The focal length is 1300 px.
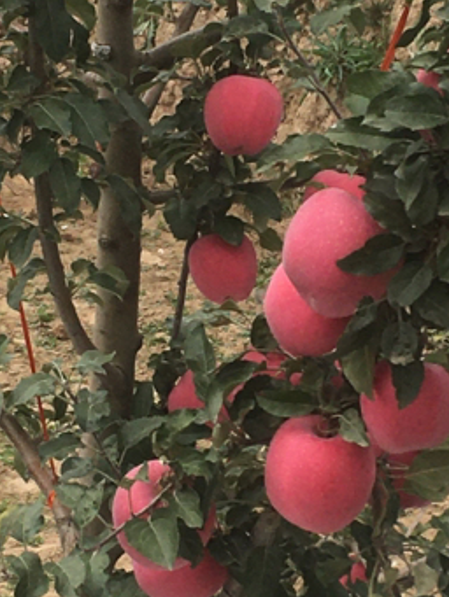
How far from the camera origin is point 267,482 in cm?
89

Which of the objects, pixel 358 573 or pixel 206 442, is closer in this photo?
pixel 206 442

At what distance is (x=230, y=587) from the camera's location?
42.5 inches

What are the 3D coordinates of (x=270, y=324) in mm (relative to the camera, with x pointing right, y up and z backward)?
(32, -18, -878)

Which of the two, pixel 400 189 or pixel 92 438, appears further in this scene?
pixel 92 438

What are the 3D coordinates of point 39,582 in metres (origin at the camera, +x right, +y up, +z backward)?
(-0.17, -0.26, -1.19)

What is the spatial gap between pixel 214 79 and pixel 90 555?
1.81 ft

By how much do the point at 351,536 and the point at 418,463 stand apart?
0.14 metres

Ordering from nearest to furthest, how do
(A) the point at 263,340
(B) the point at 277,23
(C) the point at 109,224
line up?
(A) the point at 263,340
(B) the point at 277,23
(C) the point at 109,224

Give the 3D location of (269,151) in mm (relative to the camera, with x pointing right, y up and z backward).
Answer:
(40, 131, -1155)

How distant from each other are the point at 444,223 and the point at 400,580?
0.43m

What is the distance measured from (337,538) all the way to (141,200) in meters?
0.46

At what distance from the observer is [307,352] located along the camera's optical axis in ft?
2.88

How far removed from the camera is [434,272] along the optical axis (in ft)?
2.55

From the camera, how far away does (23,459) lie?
1.51m

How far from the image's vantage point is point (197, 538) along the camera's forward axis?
1004 millimetres

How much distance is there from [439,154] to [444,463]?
0.87 ft

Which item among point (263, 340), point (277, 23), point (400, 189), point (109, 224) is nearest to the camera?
point (400, 189)

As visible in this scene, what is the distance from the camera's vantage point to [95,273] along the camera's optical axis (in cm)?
133

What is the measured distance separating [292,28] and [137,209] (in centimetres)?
26

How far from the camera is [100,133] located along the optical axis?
114 cm

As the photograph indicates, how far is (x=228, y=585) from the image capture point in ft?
3.55

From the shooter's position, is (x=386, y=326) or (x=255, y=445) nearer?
(x=386, y=326)
